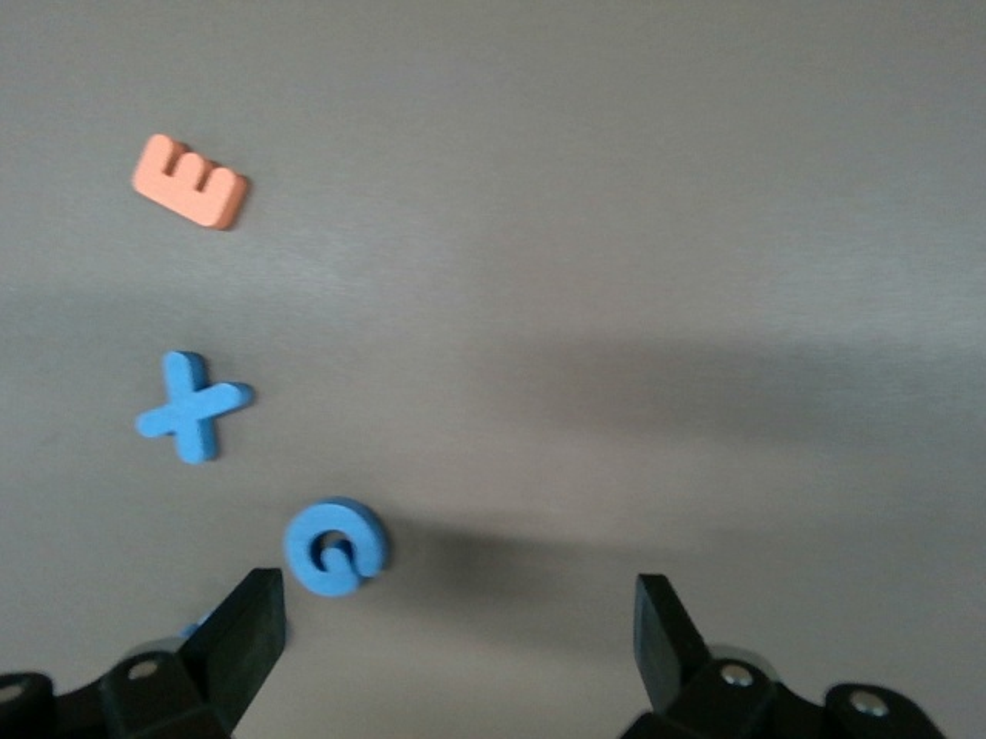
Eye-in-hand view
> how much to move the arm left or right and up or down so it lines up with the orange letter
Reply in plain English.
To point right at the orange letter, I need to shift 9.5 cm left and 12.4 cm up.
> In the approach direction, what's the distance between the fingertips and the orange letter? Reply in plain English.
The axial distance from the jaws to the orange letter is 3.9 cm.
